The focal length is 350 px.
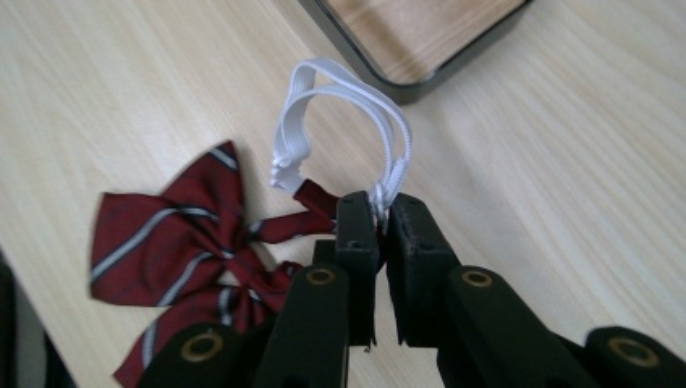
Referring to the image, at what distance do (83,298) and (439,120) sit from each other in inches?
8.90

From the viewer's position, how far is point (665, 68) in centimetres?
18.5

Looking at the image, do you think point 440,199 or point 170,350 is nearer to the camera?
point 170,350

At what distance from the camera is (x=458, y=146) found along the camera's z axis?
191mm

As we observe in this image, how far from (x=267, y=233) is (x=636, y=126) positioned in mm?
203

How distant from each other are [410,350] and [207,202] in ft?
0.43

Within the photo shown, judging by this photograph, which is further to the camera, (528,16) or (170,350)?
(528,16)

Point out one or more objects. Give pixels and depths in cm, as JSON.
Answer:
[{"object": "striped bow", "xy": [173, 243], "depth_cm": 18.6}]

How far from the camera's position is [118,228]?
19.3cm

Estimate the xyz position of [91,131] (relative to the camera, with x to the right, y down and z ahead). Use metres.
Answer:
(-0.151, -0.037, 0.210)

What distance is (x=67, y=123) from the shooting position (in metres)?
0.21

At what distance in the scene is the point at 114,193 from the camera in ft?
0.67

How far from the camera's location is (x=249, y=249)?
0.19 metres

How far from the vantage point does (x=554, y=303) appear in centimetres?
18.0

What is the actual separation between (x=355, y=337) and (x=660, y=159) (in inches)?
7.89

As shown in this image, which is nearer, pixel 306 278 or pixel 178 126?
pixel 306 278

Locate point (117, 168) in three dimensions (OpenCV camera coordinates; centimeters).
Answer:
(-13.3, -1.5, 20.6)

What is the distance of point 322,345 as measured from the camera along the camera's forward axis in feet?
0.17
